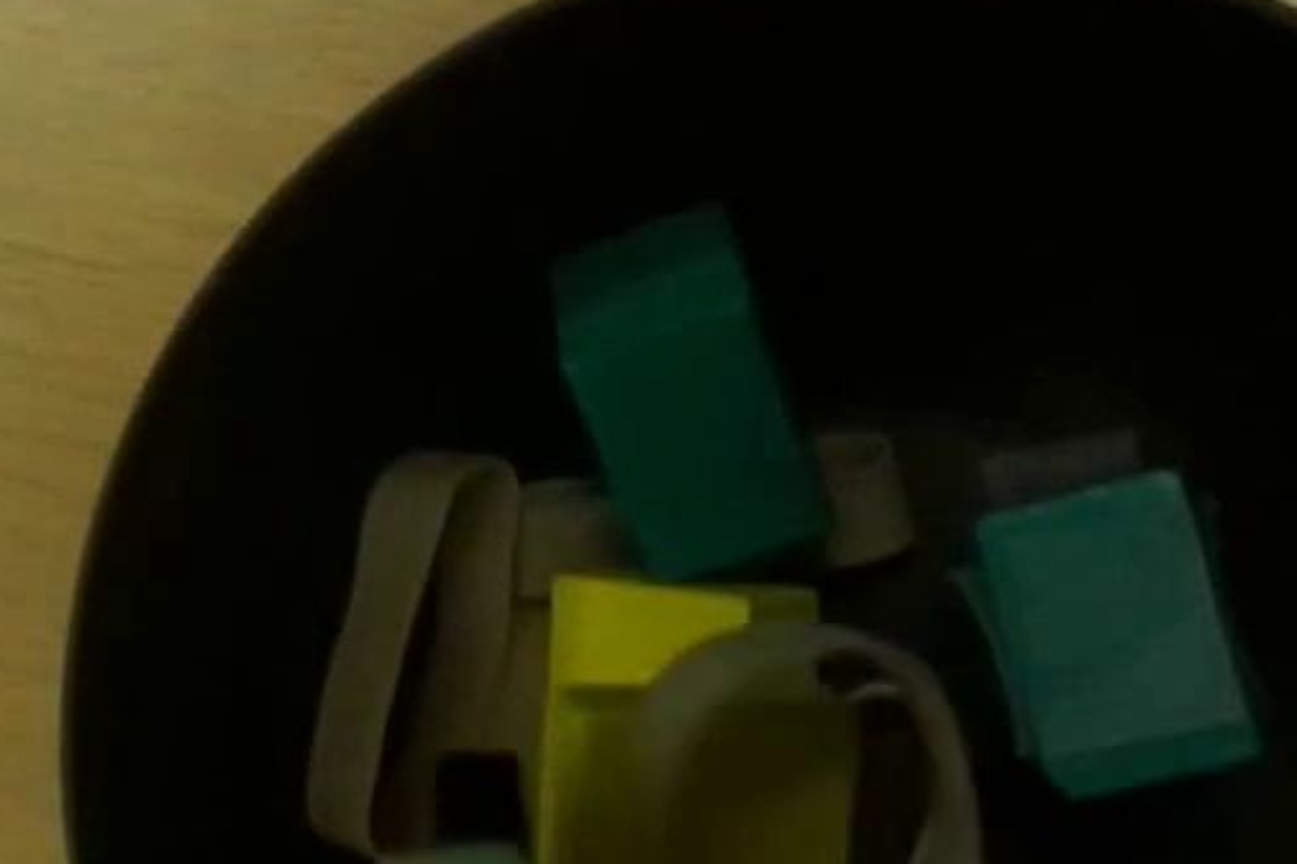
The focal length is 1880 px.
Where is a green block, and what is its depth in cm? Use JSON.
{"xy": [1106, 619], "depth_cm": 21.3}
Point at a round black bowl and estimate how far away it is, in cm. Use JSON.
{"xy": [1118, 214], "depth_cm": 22.2}
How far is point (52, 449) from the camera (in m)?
0.296
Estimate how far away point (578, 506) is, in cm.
25.2
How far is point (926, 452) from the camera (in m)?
0.252
